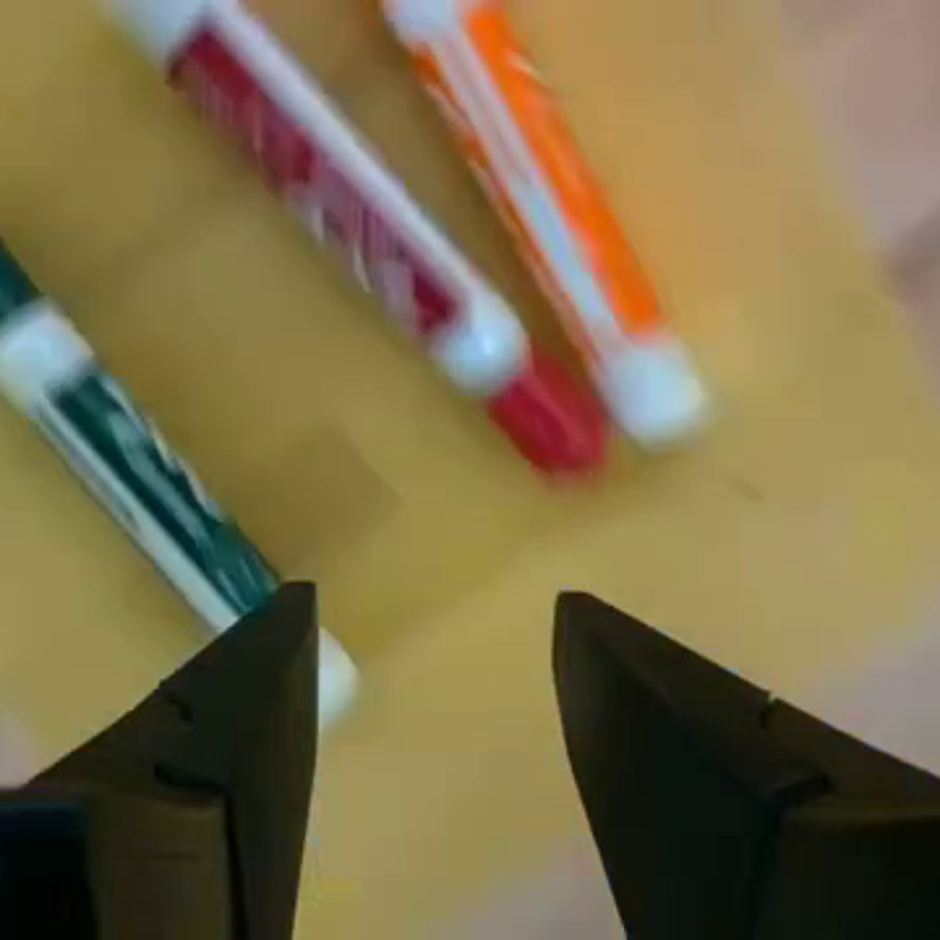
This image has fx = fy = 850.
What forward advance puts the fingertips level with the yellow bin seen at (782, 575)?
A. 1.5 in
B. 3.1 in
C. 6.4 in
B.
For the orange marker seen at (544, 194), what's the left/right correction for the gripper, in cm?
2.0 cm right
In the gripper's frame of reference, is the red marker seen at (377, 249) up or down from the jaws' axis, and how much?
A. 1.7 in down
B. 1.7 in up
B.
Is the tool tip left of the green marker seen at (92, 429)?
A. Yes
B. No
B.
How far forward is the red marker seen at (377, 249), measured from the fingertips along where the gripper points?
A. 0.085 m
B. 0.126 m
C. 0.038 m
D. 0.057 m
D.
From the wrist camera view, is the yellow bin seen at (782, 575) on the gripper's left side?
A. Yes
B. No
B.
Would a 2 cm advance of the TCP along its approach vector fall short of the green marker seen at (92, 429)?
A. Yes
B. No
A.
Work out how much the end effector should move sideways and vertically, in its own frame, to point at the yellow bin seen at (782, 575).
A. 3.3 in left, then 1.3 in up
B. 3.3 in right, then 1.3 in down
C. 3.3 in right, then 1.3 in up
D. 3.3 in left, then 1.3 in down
B.
